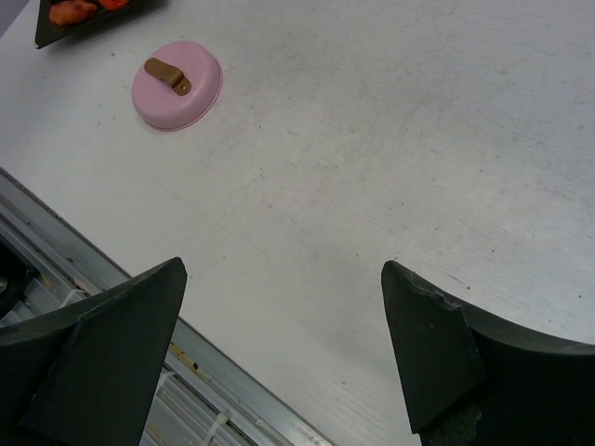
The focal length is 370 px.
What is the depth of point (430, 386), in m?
0.098
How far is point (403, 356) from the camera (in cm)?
12.2
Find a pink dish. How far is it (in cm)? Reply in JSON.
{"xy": [170, 111], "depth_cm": 39.8}
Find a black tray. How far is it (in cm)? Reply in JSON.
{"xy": [48, 32], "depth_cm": 50.3}
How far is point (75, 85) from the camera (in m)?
0.491
